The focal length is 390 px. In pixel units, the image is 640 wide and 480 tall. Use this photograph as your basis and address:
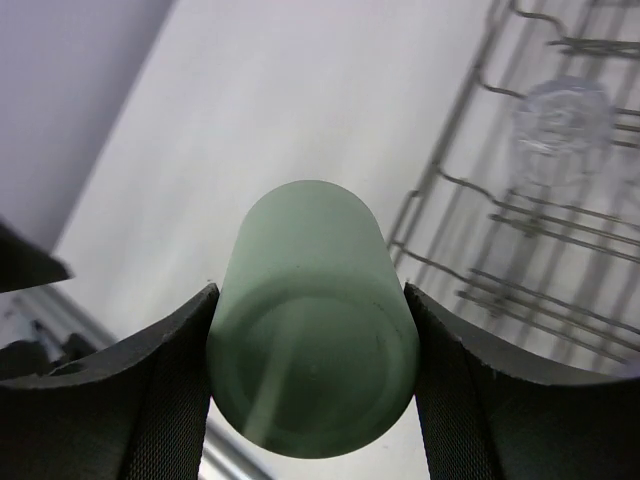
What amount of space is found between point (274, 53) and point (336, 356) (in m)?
0.580

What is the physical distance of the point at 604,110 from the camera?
11.01 inches

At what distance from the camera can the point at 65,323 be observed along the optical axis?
64.9cm

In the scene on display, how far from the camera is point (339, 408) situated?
10.8 centimetres

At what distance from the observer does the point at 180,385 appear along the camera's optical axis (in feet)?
0.334

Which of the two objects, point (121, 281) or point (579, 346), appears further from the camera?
point (121, 281)

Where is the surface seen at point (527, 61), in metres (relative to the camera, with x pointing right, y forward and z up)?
(0.223, 0.413, 0.192)

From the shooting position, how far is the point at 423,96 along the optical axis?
0.458 meters

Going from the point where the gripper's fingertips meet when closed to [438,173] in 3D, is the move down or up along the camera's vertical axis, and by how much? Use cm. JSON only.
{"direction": "up", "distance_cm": 9.4}

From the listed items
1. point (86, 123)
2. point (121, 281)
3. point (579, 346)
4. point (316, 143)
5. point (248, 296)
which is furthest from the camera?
point (86, 123)

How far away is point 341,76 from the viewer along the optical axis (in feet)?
1.705

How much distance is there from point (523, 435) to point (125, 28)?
35.82 inches

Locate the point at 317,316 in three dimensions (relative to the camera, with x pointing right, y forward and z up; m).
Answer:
(0.000, 0.104, -0.020)

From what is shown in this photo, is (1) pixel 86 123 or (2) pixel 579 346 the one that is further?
(1) pixel 86 123

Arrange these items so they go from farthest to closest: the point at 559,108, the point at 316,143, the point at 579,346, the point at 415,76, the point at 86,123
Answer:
the point at 86,123, the point at 316,143, the point at 415,76, the point at 579,346, the point at 559,108

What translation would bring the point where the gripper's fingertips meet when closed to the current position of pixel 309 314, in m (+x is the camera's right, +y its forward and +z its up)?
(0.000, -0.046, 0.001)

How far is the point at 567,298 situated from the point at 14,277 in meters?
0.451

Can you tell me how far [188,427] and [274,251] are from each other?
5.4cm

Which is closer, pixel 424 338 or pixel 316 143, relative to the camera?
pixel 424 338

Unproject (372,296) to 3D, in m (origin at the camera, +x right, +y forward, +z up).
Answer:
(0.014, 0.104, -0.015)

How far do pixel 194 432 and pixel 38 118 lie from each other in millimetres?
778

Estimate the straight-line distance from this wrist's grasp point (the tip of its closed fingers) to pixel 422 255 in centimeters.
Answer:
28.6

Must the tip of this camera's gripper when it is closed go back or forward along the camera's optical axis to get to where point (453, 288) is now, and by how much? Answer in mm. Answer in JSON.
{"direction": "forward", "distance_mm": 240}

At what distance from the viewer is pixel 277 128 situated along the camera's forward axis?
54.7 centimetres

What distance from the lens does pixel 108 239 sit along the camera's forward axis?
655mm

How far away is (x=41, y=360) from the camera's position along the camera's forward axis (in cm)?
48.7

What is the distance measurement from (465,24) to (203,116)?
399 mm
